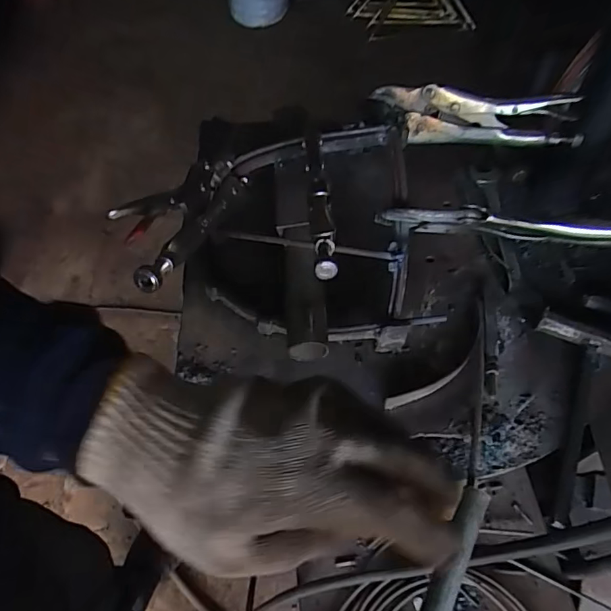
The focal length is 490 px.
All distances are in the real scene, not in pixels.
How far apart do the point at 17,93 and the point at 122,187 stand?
1.417 ft

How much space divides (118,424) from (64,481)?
1.134m

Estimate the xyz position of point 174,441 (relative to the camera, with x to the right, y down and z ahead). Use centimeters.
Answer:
(-6.0, 6.2, 22.5)

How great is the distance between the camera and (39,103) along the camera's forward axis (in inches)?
66.34

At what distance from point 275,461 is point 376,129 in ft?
0.928

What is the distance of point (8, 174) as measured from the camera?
1.690 meters

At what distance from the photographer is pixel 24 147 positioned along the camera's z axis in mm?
1668

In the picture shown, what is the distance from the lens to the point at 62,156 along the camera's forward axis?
173.9 cm

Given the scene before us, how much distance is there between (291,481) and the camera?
21.9cm

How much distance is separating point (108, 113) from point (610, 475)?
1.944 meters

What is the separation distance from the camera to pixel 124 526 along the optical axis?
111.8cm

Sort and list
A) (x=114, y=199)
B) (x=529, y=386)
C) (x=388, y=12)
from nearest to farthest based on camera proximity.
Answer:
(x=529, y=386), (x=114, y=199), (x=388, y=12)

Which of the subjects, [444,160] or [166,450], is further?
[444,160]

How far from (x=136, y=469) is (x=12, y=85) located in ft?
6.057

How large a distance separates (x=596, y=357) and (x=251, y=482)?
14.02 inches

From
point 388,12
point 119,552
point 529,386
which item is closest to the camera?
point 529,386

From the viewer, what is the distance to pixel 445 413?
0.391 meters

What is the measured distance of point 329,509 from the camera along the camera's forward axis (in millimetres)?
221

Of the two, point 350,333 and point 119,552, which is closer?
point 350,333

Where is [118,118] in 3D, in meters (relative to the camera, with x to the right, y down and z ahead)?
(-0.695, -0.698, 1.841)

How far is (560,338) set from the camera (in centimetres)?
44.5

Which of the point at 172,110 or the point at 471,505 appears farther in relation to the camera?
the point at 172,110

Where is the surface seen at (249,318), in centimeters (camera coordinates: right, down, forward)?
(-4.9, 1.2, 43.2)
